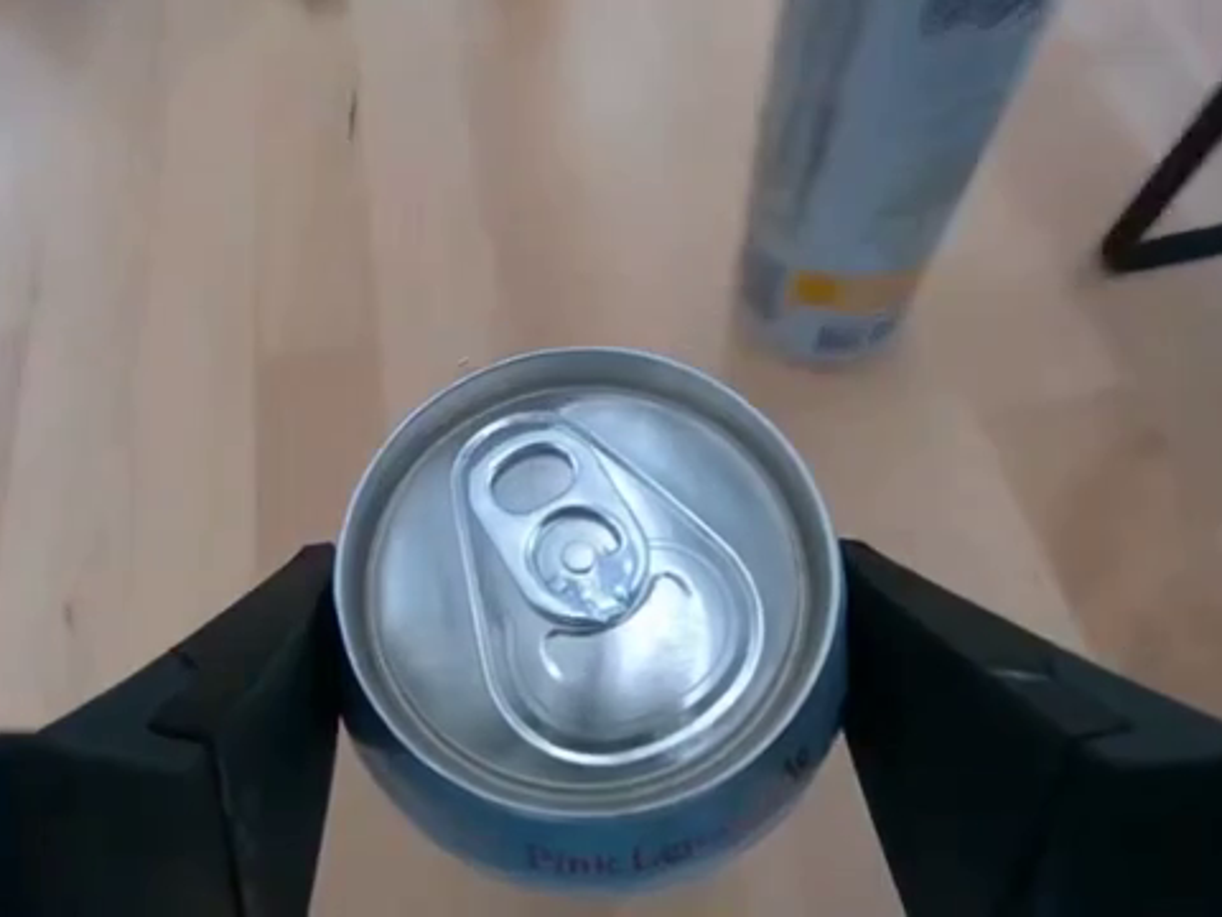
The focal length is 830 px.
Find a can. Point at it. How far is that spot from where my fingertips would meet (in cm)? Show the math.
Where the fingertips would meet: at (584, 594), depth ≈ 10.9 cm
Can: at (591, 569), depth ≈ 9.2 cm
Forward = object depth - fingertip depth = 9.2 - 10.9 = -1.7 cm
Right of the fingertips ≈ -0.1 cm
Down from the fingertips ≈ -0.6 cm
Total distance = √(forward² + right² + down²) = √((-1.7)² + (-0.1)² + (-0.6)²) = 1.8 cm
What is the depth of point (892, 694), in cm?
8.9
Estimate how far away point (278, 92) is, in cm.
37.3
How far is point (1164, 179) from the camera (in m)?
0.244
